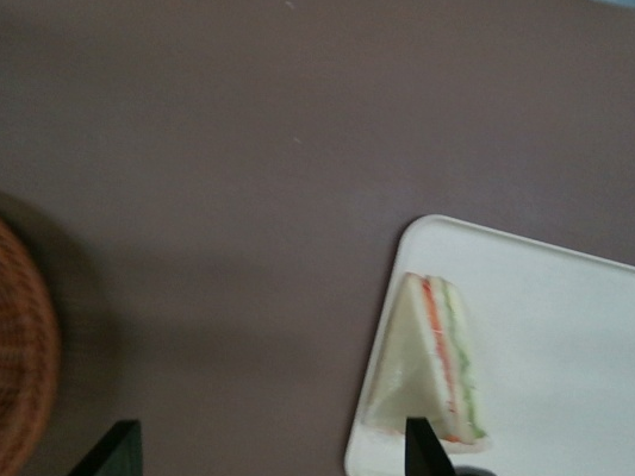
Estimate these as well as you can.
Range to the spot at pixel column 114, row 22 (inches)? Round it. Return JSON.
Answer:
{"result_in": 16}
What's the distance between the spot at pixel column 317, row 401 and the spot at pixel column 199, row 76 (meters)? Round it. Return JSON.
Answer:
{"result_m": 0.31}
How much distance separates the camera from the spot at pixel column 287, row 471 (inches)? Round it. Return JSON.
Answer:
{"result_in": 16}
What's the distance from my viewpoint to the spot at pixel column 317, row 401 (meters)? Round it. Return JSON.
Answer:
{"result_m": 0.42}
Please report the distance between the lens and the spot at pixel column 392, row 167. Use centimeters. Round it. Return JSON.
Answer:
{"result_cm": 42}
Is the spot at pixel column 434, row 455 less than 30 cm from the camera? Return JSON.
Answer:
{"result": true}
